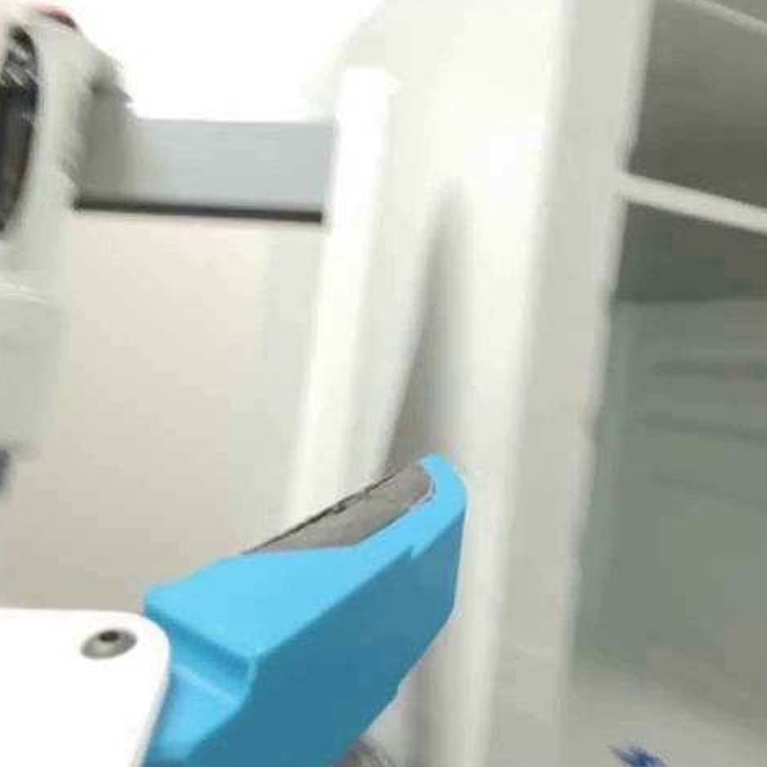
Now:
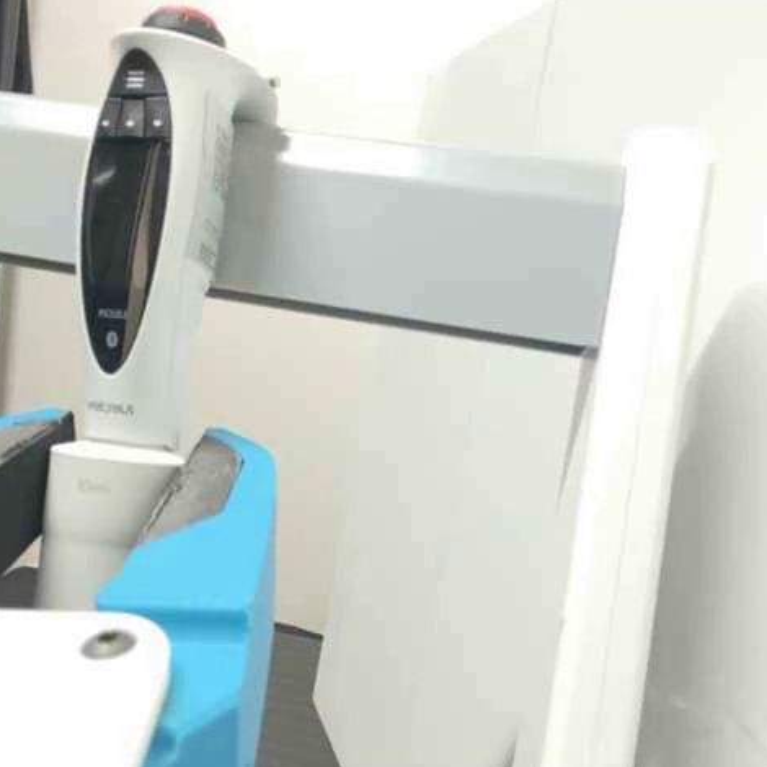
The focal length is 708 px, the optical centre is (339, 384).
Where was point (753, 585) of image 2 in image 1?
[461, 370]
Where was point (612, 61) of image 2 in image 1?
[383, 64]
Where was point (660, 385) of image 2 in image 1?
[367, 226]
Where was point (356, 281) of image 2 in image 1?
[179, 187]
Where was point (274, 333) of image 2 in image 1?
[208, 370]
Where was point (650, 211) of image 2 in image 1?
[358, 124]
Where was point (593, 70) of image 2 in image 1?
[374, 74]
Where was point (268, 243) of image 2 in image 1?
[118, 168]
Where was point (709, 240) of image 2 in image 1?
[432, 163]
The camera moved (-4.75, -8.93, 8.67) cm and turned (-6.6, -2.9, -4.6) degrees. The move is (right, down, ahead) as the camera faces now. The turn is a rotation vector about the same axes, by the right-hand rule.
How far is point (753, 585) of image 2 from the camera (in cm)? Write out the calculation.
In image 1: (461, 370)
Lens distortion: small
Corrected for the turn = (461, 370) rotated by (6.6, 2.9, 4.6) degrees = (503, 299)
Parallax in y = 299 − 585 = -286 px
Pixels from centre = 299 − 384 = -85 px
Depth = (focal length × move down − pixels from centre × move ahead) / parallax = (708 × (-8.93) − (-85) × 8.67) / (-286) = (-6322.44 − (-736.95)) / (-286) = -5585.49 / (-286) = 19.5 cm
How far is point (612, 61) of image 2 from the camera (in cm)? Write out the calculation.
In image 1: (383, 64)
Lens distortion: small
Corrected for the turn = (383, 64) rotated by (6.6, 2.9, 4.6) degrees = (454, -36)
Parallax in x = 454 − 612 = -158 px
Pixels from centre = 454 − 339 = 115 px
Depth = (focal length × move right − pixels from centre × move ahead) / parallax = (708 × (-4.75) − 115 × 8.67) / (-158) = (-3363 − 997.05) / (-158) = -4360.05 / (-158) = 27.6 cm
